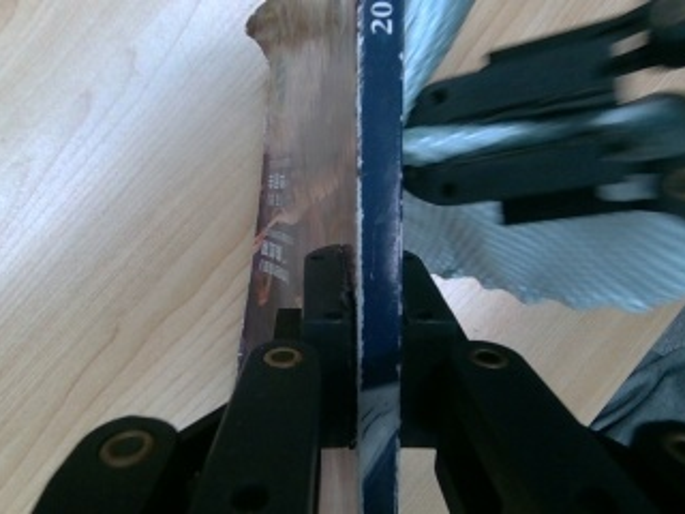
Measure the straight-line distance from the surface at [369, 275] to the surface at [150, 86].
0.223 m
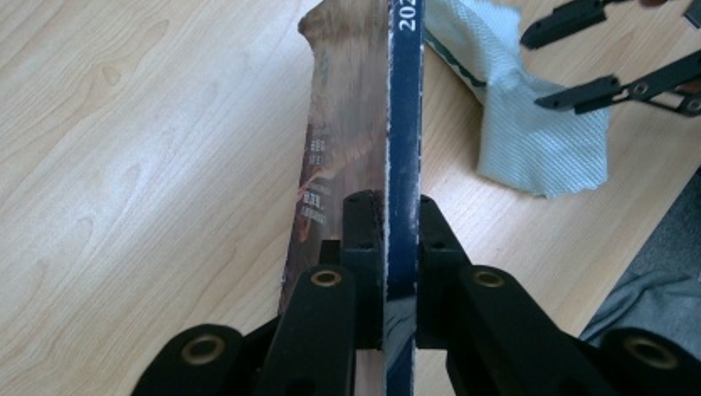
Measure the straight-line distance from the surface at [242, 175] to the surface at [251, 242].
0.051 m
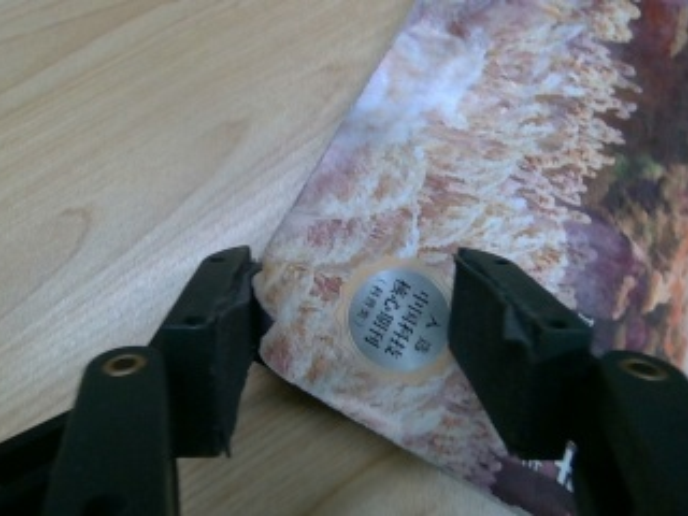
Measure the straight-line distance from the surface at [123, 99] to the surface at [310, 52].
0.057 m
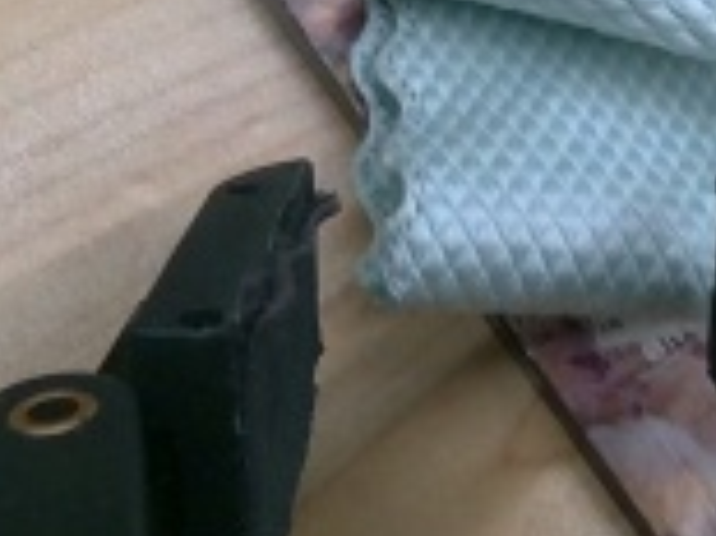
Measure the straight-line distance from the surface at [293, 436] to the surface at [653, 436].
0.054 m
